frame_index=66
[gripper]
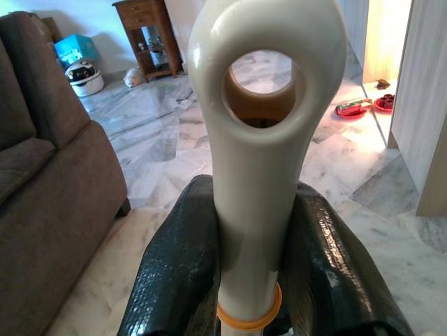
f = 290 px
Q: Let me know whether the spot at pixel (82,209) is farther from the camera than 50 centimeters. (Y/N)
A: Y
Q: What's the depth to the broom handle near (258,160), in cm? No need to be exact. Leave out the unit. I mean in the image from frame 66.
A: 6
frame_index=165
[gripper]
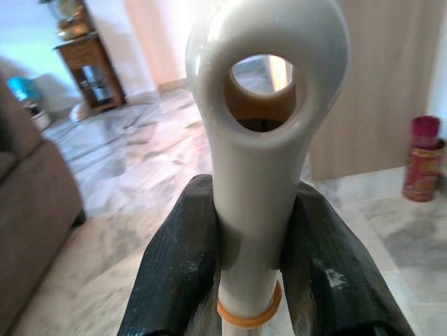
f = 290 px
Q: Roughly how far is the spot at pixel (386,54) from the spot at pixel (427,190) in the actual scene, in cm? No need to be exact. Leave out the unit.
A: 49
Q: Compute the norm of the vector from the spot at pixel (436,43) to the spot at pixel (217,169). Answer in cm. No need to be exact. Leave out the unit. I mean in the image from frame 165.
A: 116
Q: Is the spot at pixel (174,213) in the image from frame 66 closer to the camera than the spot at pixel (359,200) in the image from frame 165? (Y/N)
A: Y
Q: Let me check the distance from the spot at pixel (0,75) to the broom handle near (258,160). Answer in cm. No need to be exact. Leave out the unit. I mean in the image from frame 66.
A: 98
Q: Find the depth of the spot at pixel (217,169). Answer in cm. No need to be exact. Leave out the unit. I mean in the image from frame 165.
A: 6
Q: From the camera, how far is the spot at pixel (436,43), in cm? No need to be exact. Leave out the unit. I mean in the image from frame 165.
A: 91
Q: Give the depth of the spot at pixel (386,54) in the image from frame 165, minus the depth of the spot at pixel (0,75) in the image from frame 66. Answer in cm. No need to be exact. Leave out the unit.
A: 15
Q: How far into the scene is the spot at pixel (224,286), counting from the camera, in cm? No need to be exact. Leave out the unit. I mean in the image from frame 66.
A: 9
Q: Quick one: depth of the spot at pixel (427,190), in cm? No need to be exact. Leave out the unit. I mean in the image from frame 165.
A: 99
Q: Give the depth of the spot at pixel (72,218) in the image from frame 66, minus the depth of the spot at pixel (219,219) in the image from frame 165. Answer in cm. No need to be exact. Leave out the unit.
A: 86
